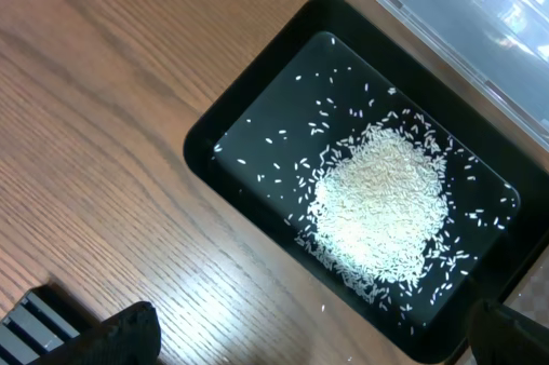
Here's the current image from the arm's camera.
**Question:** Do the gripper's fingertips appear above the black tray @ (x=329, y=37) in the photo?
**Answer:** no

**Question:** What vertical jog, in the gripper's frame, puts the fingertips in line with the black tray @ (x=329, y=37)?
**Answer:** up by 2.4 in

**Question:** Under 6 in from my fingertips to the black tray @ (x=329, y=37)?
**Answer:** no

